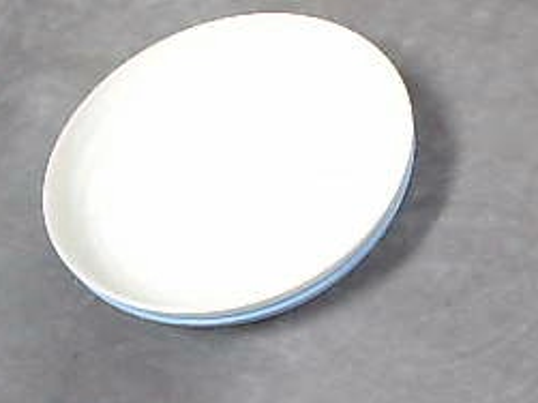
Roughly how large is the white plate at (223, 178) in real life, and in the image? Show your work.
Real span ≈ 19.7 cm
Opposite edges: (50, 231), (410, 111)
Span in the image = sqrt((410 - 50)^2 + (231 - 111)^2) = 379 px
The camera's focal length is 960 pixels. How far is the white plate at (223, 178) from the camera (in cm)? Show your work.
Distance = focal length * real span / span in the image = 960 * 19.7 / 379 = 49.9 cm
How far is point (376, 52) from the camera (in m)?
0.513
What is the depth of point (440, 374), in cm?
44.3
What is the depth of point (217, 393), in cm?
46.5
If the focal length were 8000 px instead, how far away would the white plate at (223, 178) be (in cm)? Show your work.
Distance = focal length * real span / span in the image = 8000 * 19.7 / 379 = 415.8 cm
